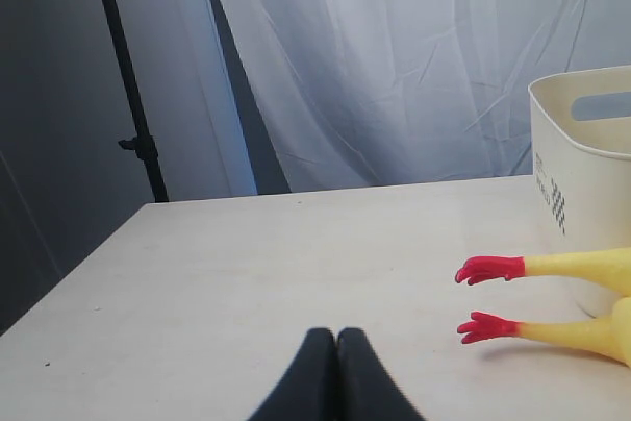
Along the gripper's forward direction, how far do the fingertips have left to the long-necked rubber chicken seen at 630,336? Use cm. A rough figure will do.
17cm

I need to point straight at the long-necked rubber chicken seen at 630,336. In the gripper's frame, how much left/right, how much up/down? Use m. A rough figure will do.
0.18m to the right and 0.10m down

